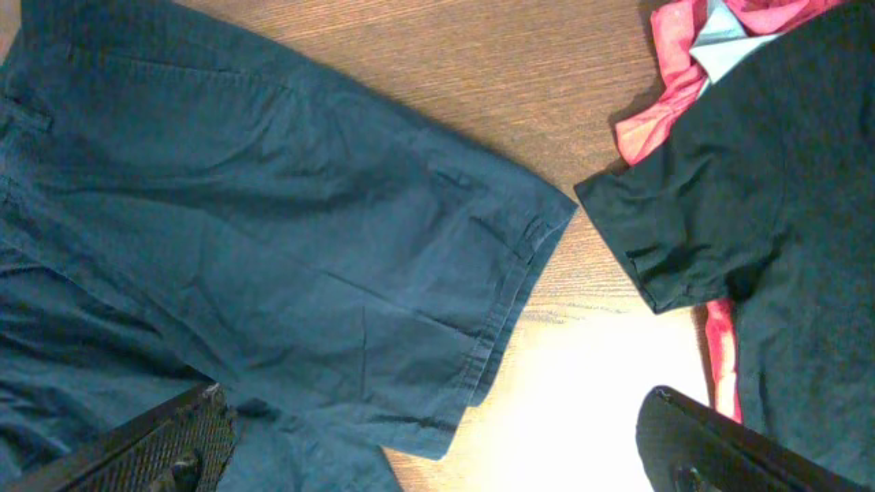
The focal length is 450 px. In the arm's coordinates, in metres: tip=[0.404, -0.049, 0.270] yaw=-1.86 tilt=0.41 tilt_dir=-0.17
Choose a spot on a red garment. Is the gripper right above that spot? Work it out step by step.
Red garment: pixel (678, 82)
Going straight down, the gripper lands at: (452, 280)
Offset right in the picture ≈ 0.175 m
Offset up in the picture ≈ 0.159 m
Picture right, in the arm's axes = (cos(yaw), sin(yaw)) = (cos(-1.86), sin(-1.86)) = (-0.285, -0.958)
Picture up, in the arm's axes = (-sin(yaw), cos(yaw)) = (0.958, -0.285)
Move = offset right × picture right + offset up × picture up = 0.175 × (-0.285, -0.958) + 0.159 × (0.958, -0.285) = (0.102, -0.213) m
Target = tip + move = (0.404, -0.049) + (0.102, -0.213) = (0.506, -0.262) m
Distance to move = √(0.102² + (-0.213)²) = 0.236 m
Lined up (within 0.02 m)? 0.236 ≥ 0.02, so no
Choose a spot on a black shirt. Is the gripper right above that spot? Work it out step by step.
Black shirt: pixel (766, 163)
Going straight down, the gripper lands at: (452, 280)
Offset right in the picture ≈ 0.241 m
Offset up in the picture ≈ 0.095 m
Picture right, in the arm's axes = (cos(yaw), sin(yaw)) = (cos(-1.86), sin(-1.86)) = (-0.285, -0.958)
Picture up, in the arm's axes = (-sin(yaw), cos(yaw)) = (0.958, -0.285)
Move = offset right × picture right + offset up × picture up = 0.241 × (-0.285, -0.958) + 0.095 × (0.958, -0.285) = (0.022, -0.258) m
Target = tip + move = (0.404, -0.049) + (0.022, -0.258) = (0.426, -0.307) m
Distance to move = √(0.022² + (-0.258)²) = 0.259 m
Lined up (within 0.02 m)? 0.259 ≥ 0.02, so no
